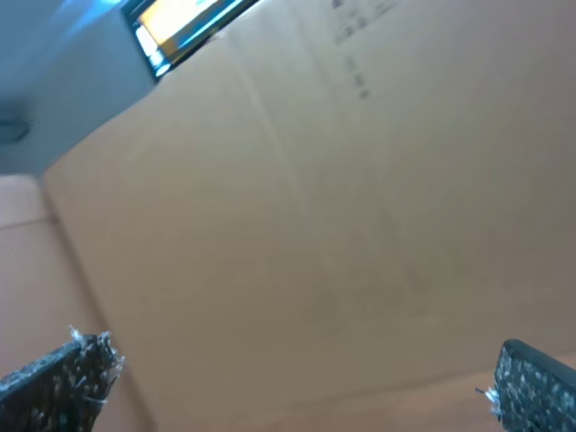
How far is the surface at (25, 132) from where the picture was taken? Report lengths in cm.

~282.7 cm.

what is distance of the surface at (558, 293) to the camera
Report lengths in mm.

~569 mm.

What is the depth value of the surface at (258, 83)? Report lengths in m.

~0.717 m.

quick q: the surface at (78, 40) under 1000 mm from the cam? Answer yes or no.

No.

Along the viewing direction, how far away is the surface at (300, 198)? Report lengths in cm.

~72.9 cm.

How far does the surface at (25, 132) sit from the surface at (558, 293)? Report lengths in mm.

~3274 mm.

